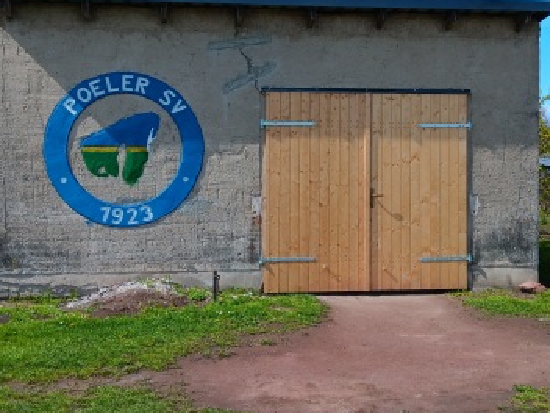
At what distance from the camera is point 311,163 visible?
9905 mm

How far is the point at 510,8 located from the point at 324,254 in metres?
4.07

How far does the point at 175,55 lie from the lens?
9789 millimetres

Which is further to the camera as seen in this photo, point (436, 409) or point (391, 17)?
point (391, 17)

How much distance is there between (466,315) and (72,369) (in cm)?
464

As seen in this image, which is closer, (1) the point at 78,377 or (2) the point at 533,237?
(1) the point at 78,377

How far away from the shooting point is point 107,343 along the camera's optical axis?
7498 millimetres

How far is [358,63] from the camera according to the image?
10.00 meters

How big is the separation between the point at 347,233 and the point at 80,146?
3.62 m

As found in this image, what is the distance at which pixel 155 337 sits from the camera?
25.3ft

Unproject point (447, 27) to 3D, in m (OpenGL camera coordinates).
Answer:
(2.33, 2.41, -10.08)

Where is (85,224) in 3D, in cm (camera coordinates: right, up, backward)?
(-242, -22, -980)

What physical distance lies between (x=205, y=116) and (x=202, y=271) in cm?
201

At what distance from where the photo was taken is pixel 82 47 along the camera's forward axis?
969 cm

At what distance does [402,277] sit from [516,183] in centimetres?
204

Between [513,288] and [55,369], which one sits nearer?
[55,369]

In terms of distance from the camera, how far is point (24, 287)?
9805 millimetres

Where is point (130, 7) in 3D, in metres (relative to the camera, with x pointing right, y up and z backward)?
(-1.86, 2.56, -9.68)

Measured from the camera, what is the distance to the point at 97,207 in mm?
9776

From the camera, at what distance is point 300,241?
32.6ft

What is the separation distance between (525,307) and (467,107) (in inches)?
108
